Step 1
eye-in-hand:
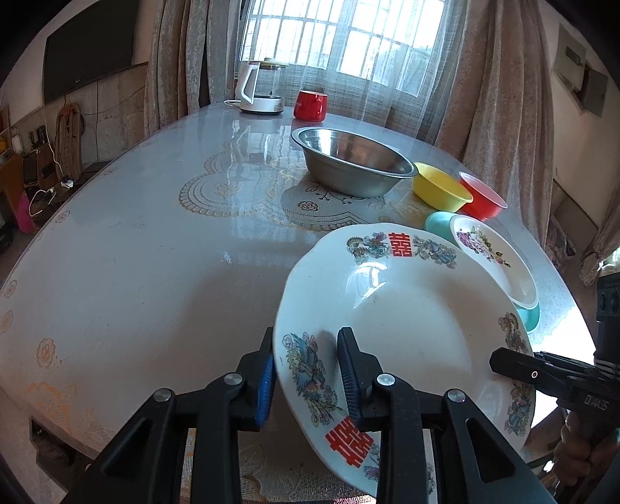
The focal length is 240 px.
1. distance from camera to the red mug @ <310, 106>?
~52.7 centimetres.
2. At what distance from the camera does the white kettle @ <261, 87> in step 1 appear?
~51.7 centimetres.
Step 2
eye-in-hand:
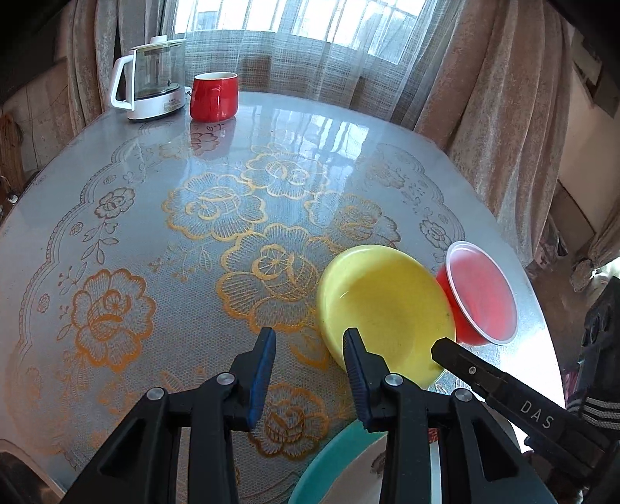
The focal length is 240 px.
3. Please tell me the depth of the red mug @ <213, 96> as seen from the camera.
~29.0 centimetres.
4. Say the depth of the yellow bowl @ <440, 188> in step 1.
~28.8 centimetres.
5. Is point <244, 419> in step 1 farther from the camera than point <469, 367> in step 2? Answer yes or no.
No.
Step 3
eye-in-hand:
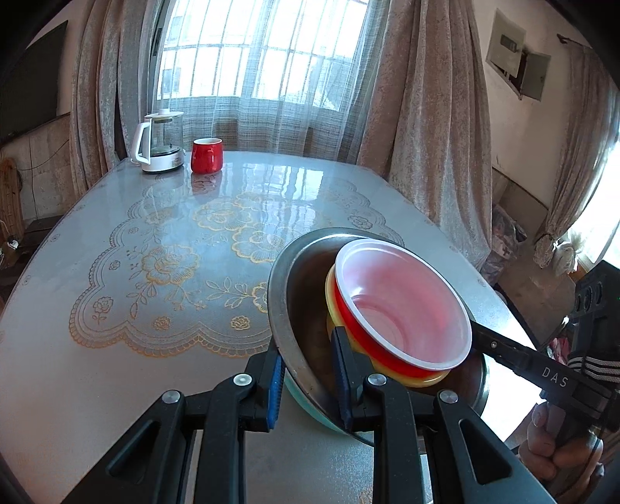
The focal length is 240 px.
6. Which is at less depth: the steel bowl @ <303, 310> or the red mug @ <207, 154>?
The steel bowl.
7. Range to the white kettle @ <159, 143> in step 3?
~48.7 centimetres.
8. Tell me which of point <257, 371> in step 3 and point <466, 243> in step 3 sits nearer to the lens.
Point <257, 371> in step 3.
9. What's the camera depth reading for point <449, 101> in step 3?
~69.7 centimetres.
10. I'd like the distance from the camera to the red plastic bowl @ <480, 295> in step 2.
~22.1 centimetres.
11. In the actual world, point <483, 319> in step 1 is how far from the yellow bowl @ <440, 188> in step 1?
~21.0 centimetres.
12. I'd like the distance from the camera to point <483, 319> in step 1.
~15.6 centimetres.
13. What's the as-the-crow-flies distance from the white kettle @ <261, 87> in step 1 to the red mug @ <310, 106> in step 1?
~15.8 centimetres.
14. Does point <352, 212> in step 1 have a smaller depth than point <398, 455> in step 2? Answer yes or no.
No.
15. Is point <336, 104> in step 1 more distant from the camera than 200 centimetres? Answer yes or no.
No.
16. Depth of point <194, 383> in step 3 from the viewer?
~19.2 centimetres.
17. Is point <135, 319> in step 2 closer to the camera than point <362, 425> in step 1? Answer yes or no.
No.
